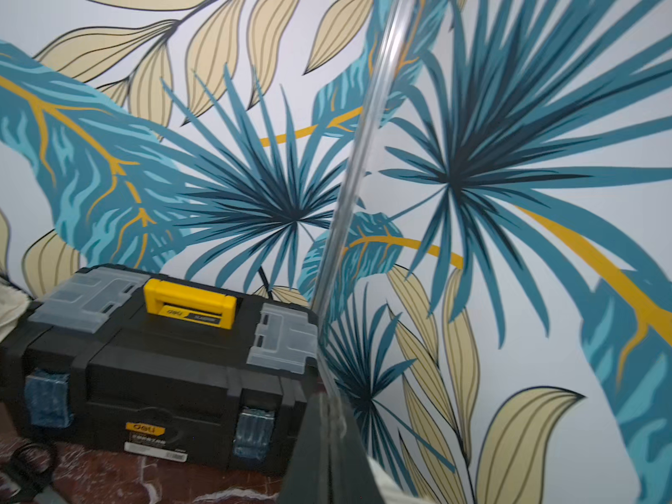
estimated depth of the spot at pixel column 163, row 455: 16 in
point-to-point distance the spot at pixel column 163, row 455–the spot at pixel column 17, row 209: 17 in
the spot at pixel column 153, row 156 minus the spot at pixel column 478, row 40 depth: 4 in
the spot at pixel column 478, row 40 to the spot at pixel column 289, row 18 straight line: 12 in
